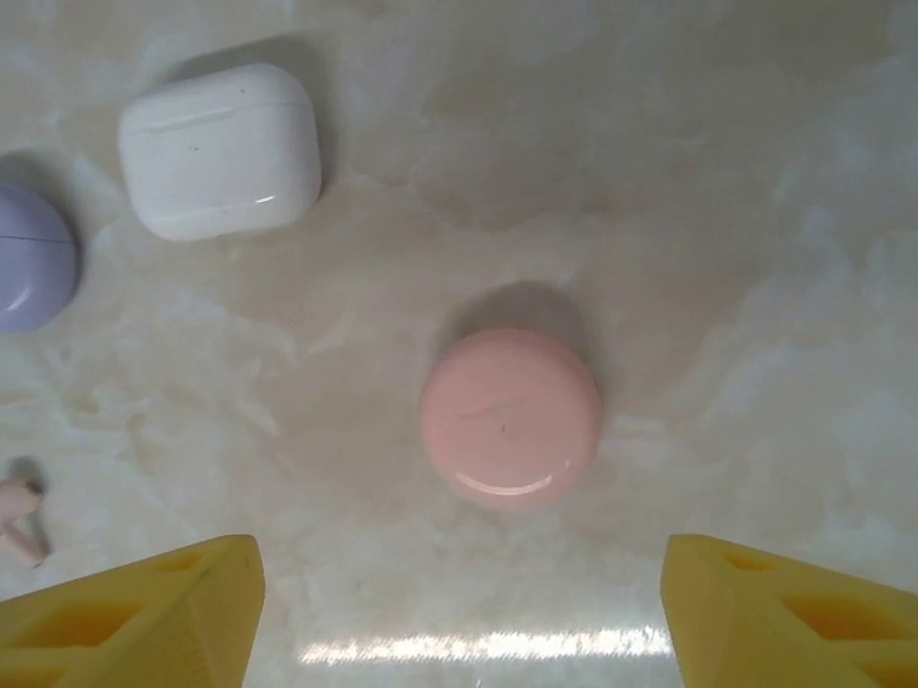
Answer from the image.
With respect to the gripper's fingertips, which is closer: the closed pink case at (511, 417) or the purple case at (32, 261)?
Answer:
The closed pink case.
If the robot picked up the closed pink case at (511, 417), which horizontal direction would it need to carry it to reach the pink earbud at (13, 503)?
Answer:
Left.
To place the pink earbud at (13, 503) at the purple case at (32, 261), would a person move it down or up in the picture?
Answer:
Up.
